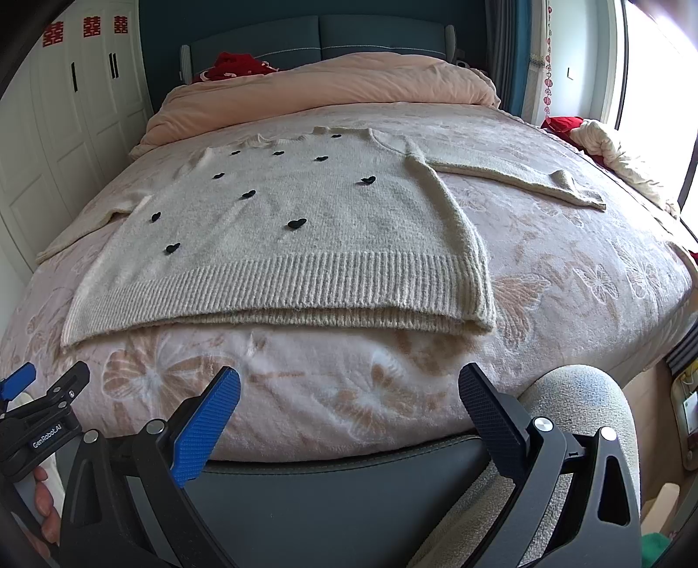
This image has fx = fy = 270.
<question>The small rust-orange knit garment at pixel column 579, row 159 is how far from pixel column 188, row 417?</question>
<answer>Not found.</answer>
<question>What's the length of the vector from pixel column 198, row 223 to pixel column 433, row 222?</question>
<answer>27.4 centimeters.</answer>
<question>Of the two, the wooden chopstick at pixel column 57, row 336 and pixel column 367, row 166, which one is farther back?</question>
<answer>Not found.</answer>
